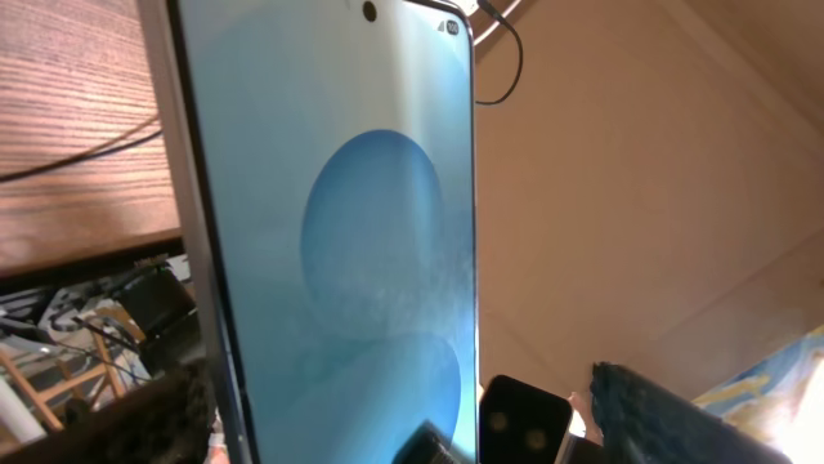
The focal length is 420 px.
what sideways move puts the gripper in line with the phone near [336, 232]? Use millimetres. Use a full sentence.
The side-to-side move that centers the gripper on the phone near [336, 232] is 13 mm left.

